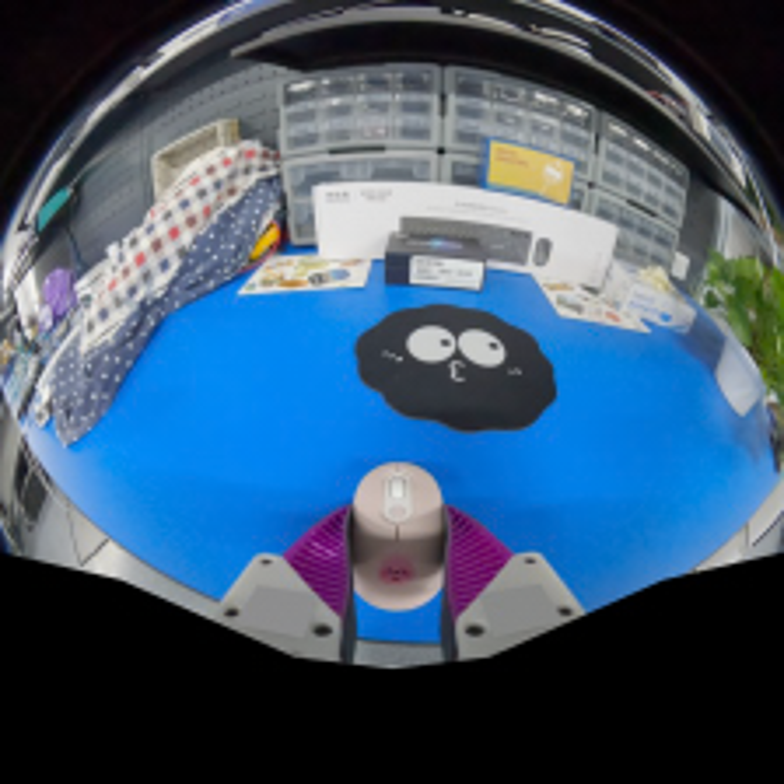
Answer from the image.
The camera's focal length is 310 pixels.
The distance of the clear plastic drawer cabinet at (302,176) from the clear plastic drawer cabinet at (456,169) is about 27.6 centimeters.
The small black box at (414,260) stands 5.5 centimeters high.
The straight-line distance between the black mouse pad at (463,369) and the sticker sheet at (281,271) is 37.0 centimeters.
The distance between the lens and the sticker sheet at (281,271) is 48.2 centimeters.
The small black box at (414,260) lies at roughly 40.0 centimeters from the camera.
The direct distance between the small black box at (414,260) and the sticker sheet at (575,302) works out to 27.3 centimeters.
